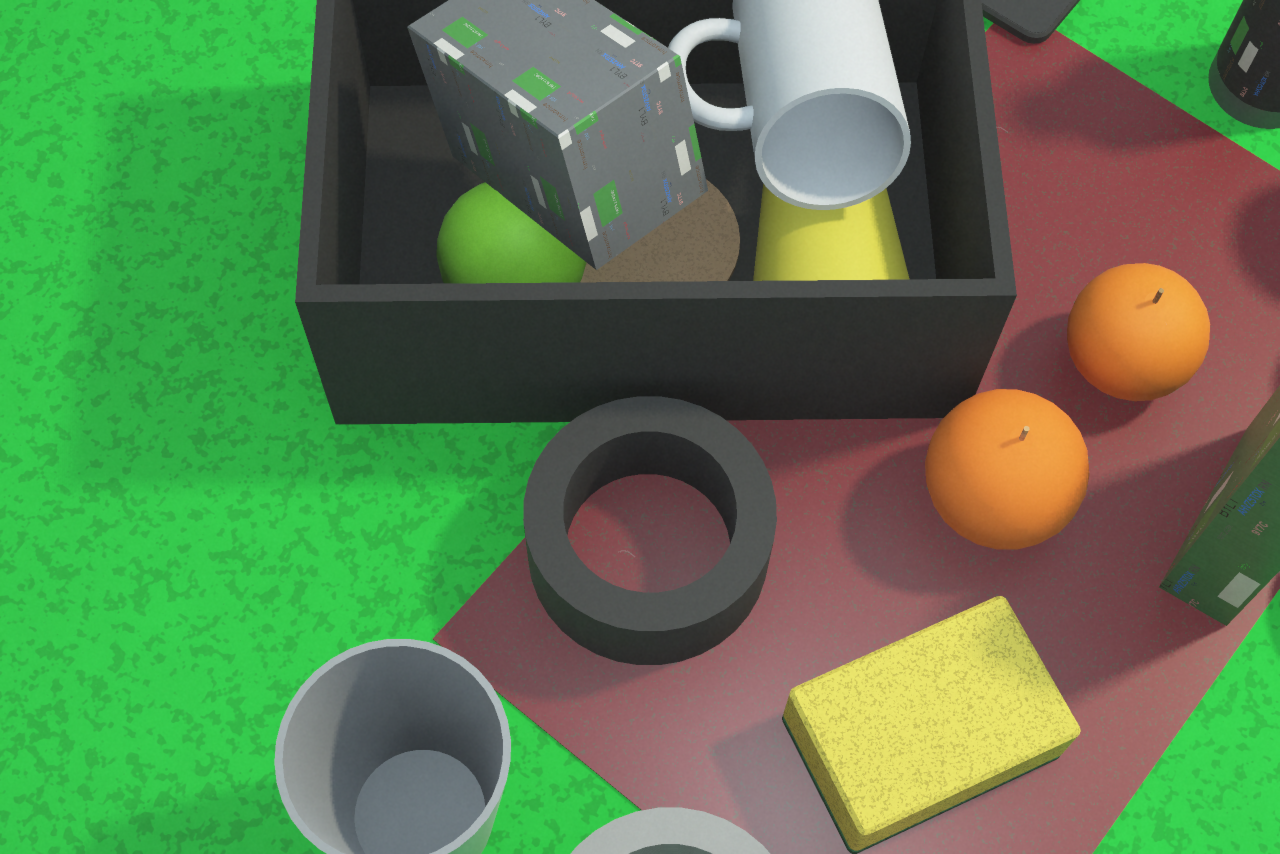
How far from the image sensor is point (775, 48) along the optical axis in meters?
0.790

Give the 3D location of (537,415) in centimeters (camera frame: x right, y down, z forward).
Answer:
(-4.8, -0.5, 84.9)

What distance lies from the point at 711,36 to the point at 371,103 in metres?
0.197

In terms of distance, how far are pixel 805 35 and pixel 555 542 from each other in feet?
0.807

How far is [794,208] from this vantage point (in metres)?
0.826

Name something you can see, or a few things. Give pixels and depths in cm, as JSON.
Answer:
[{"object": "box", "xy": [564, 116], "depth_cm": 73.1}]

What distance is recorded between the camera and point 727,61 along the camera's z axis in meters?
0.918

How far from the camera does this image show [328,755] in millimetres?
731

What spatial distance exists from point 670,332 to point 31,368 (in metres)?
0.319

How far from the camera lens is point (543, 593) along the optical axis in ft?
2.611

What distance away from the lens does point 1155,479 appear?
0.847 meters

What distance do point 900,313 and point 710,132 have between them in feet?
0.668

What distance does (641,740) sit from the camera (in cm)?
79.1

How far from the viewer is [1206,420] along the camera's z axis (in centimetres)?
86.1

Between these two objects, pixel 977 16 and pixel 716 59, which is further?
pixel 716 59

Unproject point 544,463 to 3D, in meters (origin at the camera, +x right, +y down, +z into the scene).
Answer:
(-0.042, 0.016, 0.794)

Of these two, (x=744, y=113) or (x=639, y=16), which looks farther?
(x=639, y=16)

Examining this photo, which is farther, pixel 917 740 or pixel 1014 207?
pixel 1014 207
